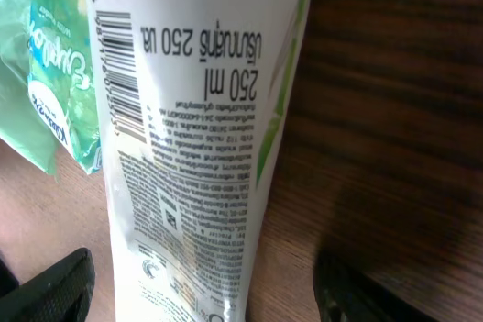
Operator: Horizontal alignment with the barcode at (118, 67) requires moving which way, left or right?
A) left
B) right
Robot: A
